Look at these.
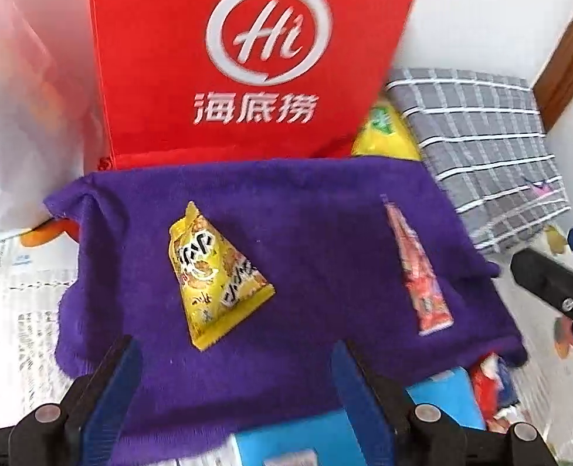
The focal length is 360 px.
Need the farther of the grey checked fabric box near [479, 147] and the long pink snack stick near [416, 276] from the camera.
grey checked fabric box
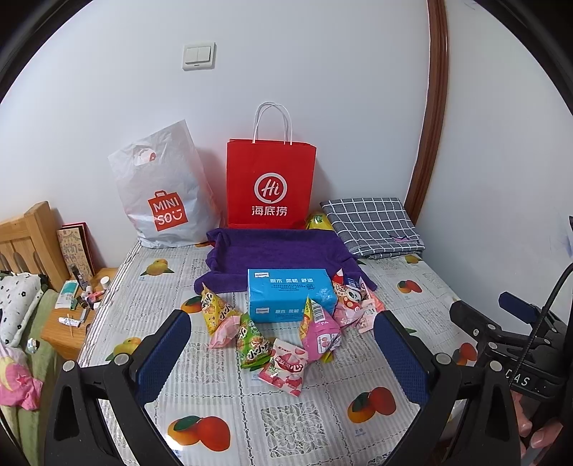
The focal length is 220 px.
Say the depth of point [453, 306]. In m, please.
0.133
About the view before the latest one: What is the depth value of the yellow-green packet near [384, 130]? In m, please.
0.363
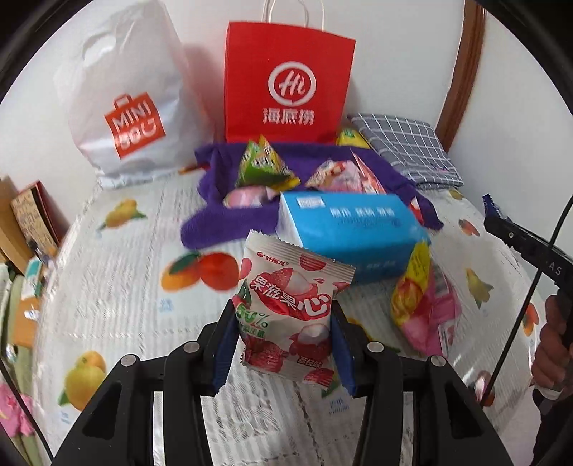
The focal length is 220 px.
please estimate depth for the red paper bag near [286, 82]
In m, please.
0.295
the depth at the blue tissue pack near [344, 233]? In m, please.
0.186
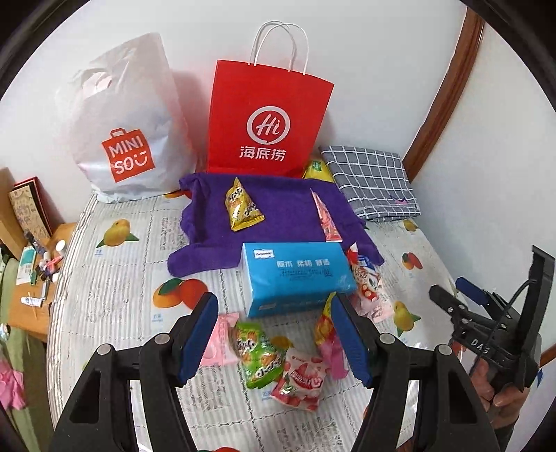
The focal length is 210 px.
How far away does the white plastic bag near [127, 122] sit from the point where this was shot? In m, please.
0.240
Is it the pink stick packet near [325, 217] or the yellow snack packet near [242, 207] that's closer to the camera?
yellow snack packet
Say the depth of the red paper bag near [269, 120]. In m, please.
0.357
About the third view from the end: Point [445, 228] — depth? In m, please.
0.636
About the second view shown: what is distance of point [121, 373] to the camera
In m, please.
0.053
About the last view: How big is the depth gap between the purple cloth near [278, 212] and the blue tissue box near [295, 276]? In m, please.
0.163
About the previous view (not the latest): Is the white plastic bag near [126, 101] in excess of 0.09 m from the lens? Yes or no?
yes
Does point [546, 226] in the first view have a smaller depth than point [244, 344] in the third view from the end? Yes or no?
no
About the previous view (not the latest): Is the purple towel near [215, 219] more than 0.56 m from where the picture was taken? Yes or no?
no
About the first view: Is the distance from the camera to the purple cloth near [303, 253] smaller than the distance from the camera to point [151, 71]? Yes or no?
no
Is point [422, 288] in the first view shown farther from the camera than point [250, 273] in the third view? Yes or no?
yes
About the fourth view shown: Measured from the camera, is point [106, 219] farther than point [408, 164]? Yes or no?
no
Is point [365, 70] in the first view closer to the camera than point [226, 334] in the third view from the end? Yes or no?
yes
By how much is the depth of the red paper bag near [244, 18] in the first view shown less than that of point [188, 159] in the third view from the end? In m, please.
0.246
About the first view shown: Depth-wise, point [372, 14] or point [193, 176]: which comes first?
point [372, 14]
